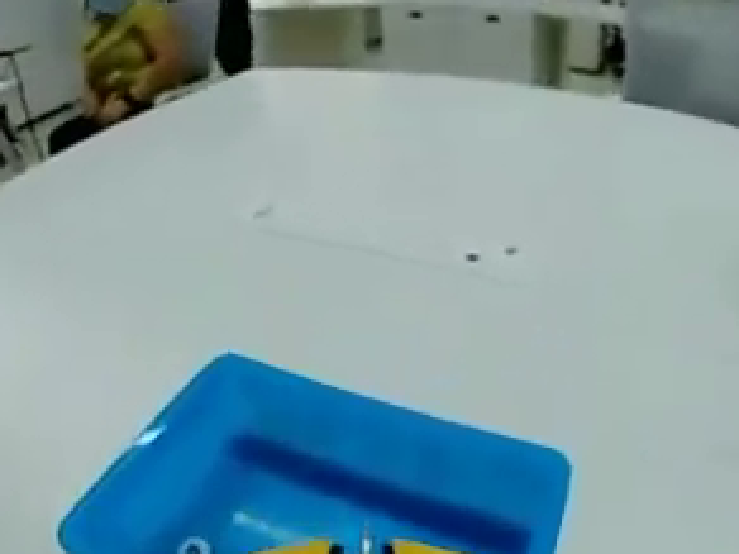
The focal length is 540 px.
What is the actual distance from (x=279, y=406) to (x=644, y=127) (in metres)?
0.67

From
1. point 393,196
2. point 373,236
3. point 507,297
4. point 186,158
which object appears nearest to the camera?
point 507,297

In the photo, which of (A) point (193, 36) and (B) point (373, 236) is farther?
(A) point (193, 36)

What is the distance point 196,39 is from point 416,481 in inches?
79.68

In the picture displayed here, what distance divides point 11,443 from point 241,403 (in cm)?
16.2

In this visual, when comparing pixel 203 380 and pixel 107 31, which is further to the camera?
pixel 107 31

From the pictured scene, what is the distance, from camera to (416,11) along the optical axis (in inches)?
92.95

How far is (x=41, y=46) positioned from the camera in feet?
11.77

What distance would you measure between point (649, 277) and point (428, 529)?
0.27 meters

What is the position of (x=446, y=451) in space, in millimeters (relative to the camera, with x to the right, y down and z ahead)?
(32, 71, 208)

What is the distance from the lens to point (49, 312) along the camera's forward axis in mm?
376

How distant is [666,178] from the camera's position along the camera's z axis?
0.53 metres

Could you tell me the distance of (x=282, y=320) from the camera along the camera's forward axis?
35.5cm

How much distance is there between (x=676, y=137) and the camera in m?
0.64

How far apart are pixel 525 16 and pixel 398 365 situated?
230.6 cm

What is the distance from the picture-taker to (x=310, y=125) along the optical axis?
0.71m

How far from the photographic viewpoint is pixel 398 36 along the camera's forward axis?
247.4 cm

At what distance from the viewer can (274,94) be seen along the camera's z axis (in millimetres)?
868

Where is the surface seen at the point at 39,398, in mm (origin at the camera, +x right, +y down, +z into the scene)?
(-215, 79, 295)

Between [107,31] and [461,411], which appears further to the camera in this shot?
[107,31]

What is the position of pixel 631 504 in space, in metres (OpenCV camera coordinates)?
(0.127, 0.110, 0.220)

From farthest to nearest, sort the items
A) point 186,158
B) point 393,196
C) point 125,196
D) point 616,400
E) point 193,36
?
1. point 193,36
2. point 186,158
3. point 125,196
4. point 393,196
5. point 616,400

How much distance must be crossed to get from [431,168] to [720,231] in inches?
12.02
